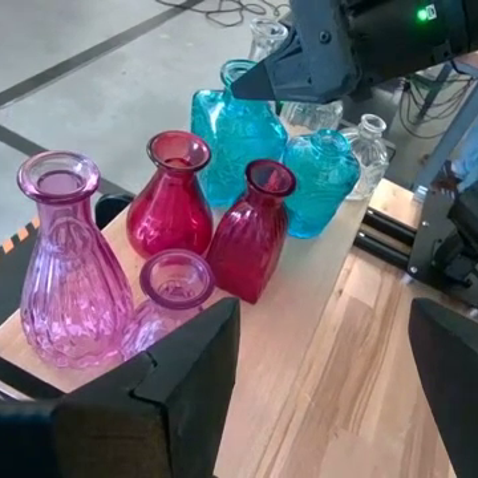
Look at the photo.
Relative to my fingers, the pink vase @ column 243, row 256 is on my left.
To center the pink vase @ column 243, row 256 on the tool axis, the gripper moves 0.047 meters to the left and 0.064 meters down.
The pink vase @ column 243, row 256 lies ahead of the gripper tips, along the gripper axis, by 0.201 meters.
